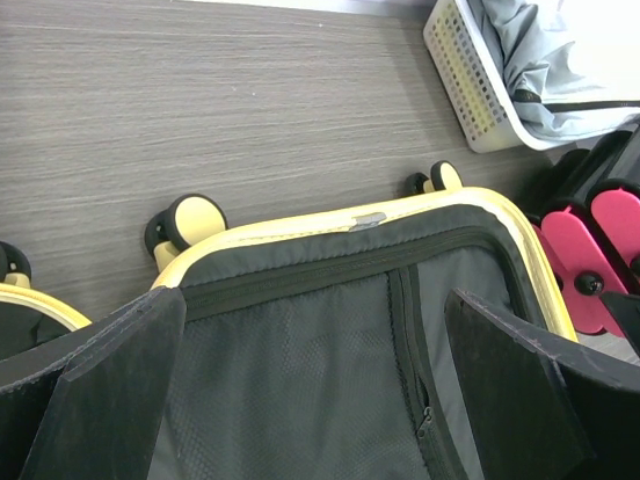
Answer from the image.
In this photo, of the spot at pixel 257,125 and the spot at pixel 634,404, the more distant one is the spot at pixel 257,125.
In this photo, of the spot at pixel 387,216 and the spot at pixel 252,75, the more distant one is the spot at pixel 252,75.
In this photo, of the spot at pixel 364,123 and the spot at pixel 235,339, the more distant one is the spot at pixel 364,123.
